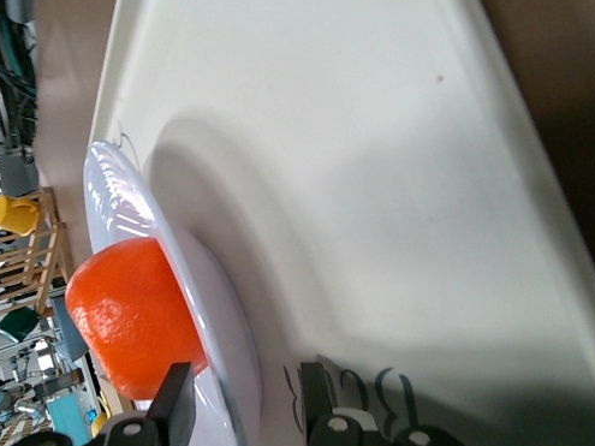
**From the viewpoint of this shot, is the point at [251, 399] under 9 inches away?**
Yes.

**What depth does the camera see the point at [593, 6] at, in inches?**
2.8 inches.

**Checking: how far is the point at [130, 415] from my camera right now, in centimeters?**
12.4 centimeters.

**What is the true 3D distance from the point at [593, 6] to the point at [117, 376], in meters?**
0.187 meters.

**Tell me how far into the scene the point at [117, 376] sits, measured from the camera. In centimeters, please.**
18.3 centimeters.

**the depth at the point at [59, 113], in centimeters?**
58.4 centimeters.

